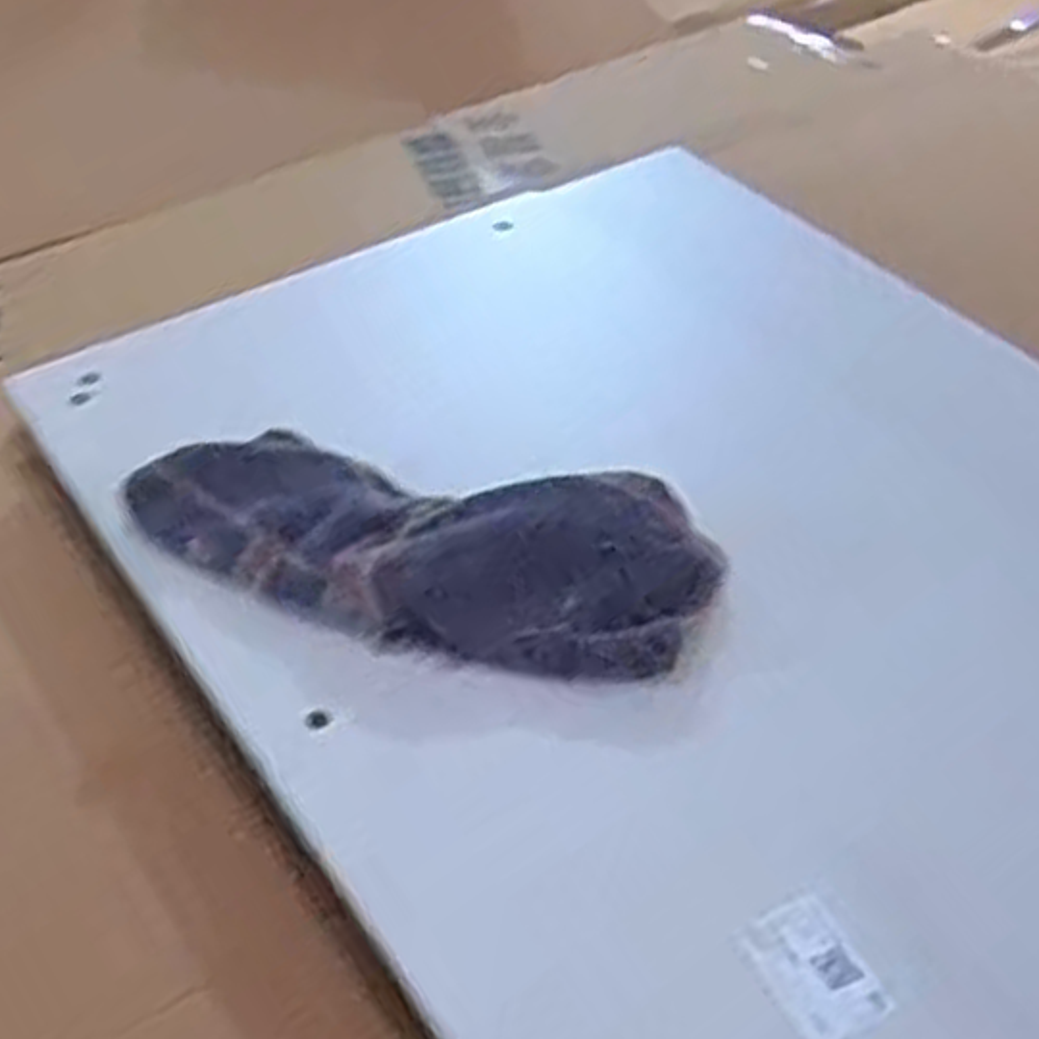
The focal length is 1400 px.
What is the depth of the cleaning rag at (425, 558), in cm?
73.5
